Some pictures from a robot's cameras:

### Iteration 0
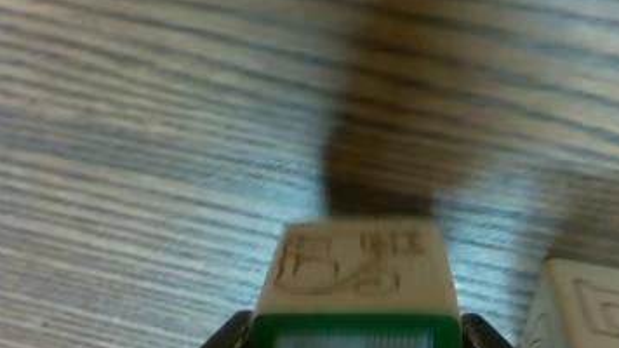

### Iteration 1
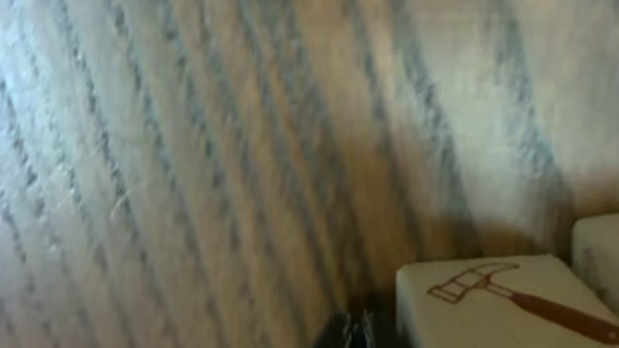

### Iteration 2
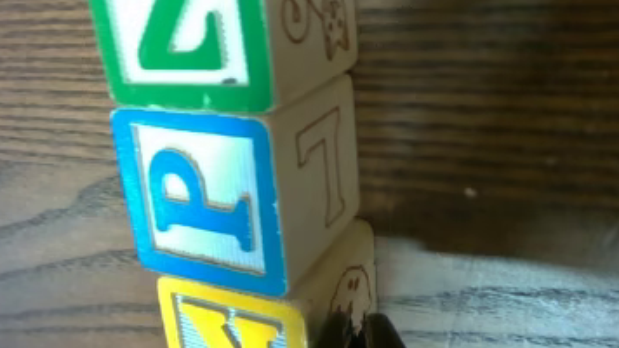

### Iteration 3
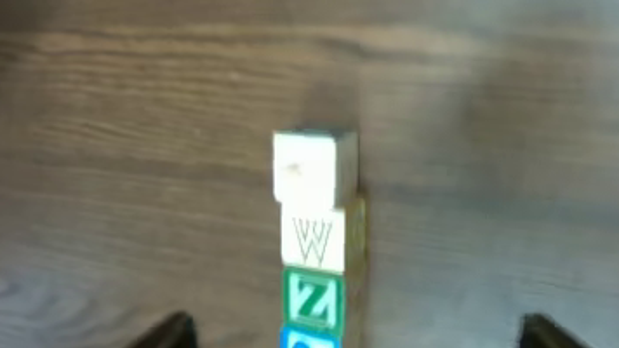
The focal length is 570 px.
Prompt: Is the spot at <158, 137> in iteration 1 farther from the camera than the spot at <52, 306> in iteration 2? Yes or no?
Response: no

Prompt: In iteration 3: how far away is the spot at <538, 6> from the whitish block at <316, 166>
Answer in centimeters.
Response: approx. 11.3 centimeters

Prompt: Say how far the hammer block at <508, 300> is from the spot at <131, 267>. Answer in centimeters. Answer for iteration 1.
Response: approx. 6.2 centimeters

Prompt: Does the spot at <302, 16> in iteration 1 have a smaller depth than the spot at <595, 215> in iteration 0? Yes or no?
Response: yes

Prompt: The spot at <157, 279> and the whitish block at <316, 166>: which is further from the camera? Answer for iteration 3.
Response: the spot at <157, 279>

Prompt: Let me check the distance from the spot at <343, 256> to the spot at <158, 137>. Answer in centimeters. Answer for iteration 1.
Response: approx. 3.6 centimeters

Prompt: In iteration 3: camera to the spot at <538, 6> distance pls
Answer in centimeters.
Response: approx. 22.0 centimeters

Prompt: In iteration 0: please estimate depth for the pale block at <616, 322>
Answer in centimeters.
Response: approx. 10.0 centimeters

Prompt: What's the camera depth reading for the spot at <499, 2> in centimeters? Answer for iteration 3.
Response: approx. 22.6 centimeters

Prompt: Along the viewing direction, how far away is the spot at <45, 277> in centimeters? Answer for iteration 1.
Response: approx. 9.9 centimeters

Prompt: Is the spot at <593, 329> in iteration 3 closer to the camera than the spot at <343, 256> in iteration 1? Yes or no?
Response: no

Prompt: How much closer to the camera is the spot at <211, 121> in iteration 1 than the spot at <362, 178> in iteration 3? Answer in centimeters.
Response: 17.8 centimeters

